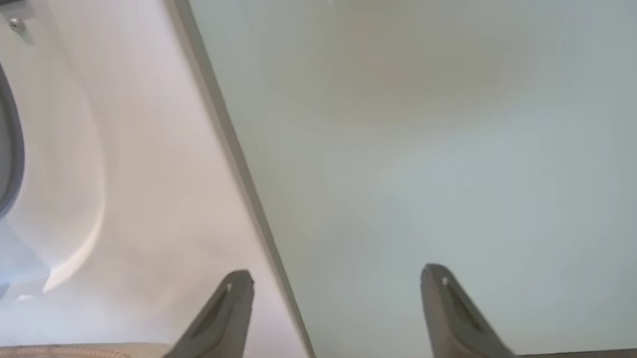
Query: Please tell me the depth of pixel (49,97) as seen from the camera. A rough figure will do.
Result: 29 centimeters
Query: Is pixel (309,298) or is pixel (271,199) the farther one from the camera?
Result: pixel (309,298)
Query: Judging from the image, how far is pixel (79,59) from pixel (171,12)? A rough figure will do.
Result: 7 centimeters
Query: Which is closer to the camera if you compare pixel (239,287) and pixel (171,12)?
Result: pixel (239,287)
